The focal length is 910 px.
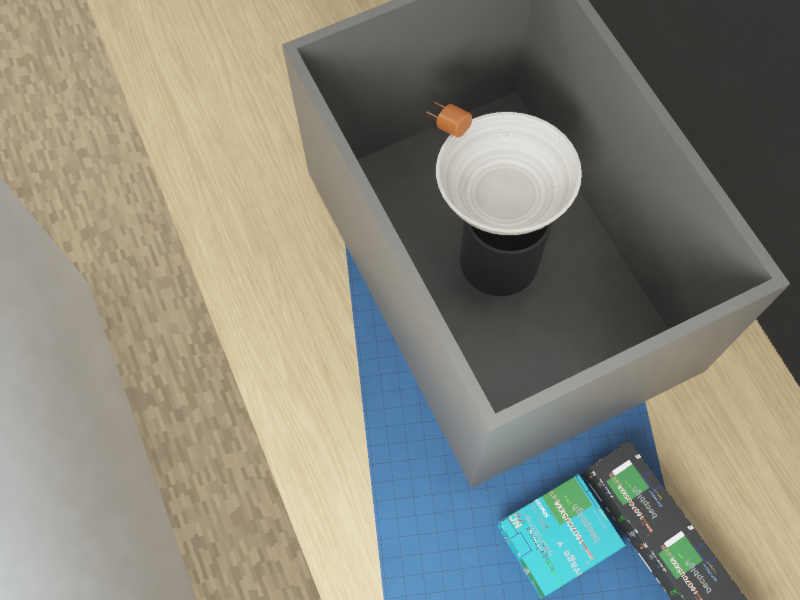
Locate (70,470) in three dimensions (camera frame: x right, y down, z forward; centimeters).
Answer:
(-43.4, 22.5, 120.4)

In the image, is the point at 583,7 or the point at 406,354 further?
the point at 406,354

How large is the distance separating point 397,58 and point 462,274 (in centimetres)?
22.6

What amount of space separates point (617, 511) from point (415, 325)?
0.257 meters

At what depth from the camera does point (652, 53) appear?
4.677 ft

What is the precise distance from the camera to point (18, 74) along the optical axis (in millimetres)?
2116

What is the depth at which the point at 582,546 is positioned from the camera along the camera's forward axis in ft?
2.658

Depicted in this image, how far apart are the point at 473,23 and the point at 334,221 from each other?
0.246 m

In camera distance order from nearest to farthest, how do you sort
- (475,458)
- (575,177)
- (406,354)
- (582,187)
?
(475,458) → (575,177) → (406,354) → (582,187)

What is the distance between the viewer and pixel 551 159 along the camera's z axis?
0.852 metres

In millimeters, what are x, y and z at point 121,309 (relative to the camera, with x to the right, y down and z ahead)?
(-576, 20, 1891)

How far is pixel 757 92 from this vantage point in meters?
1.209

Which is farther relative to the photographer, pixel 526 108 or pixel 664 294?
pixel 526 108

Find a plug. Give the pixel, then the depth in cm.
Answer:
[452,119], 82.5 cm

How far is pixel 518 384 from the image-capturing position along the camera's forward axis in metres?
0.897

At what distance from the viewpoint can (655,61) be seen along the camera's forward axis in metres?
1.426

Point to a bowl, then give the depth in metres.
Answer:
(509, 173), 0.865 metres

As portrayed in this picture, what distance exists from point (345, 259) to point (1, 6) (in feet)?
5.468

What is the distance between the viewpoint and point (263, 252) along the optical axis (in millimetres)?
958
